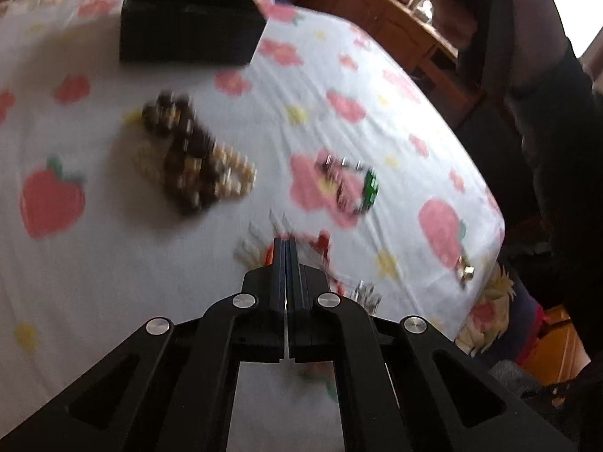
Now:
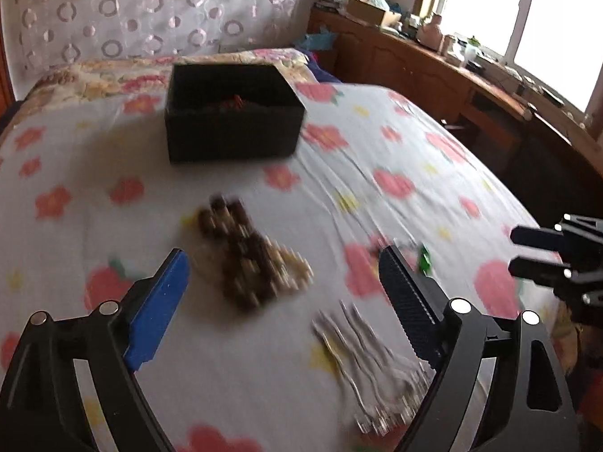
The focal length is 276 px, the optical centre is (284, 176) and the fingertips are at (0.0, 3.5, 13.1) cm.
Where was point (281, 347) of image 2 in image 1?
[219, 252]
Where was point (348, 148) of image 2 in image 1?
[304, 66]
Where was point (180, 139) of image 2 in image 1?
[133, 37]
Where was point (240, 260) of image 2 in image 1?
[184, 159]
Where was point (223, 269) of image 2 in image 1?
[165, 166]
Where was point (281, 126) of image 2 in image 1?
[238, 31]
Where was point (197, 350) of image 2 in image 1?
[133, 255]
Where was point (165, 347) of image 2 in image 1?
[101, 252]
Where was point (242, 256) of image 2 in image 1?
[186, 155]
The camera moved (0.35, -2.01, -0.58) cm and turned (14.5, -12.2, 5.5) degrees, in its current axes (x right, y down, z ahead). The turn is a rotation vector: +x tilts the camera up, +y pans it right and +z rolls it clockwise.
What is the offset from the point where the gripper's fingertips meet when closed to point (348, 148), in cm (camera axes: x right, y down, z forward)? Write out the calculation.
Match in image 1: (304, 66)
Lens distortion: too large to triangulate
Depth ≈ 32.0 cm
Right of the camera ≈ 7.6 cm
Down from the camera ≈ -3.4 cm
From the fingertips = (right, down, depth) - fingertips = (7.6, -3.4, 32.0) - (0.0, 3.5, 13.1) = (7.6, -6.9, 18.9) cm
Is that point where the fingertips would close? no
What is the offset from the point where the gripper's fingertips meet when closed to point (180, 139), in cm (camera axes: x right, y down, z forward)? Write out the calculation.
Match in image 1: (133, 37)
Lens distortion: too large to triangulate
Depth ≈ 22.9 cm
Right of the camera ≈ -9.2 cm
Down from the camera ≈ -3.2 cm
From the fingertips = (right, down, depth) - fingertips = (-9.2, -3.2, 22.9) - (0.0, 3.5, 13.1) = (-9.2, -6.7, 9.8) cm
Is that point where the fingertips would close? no
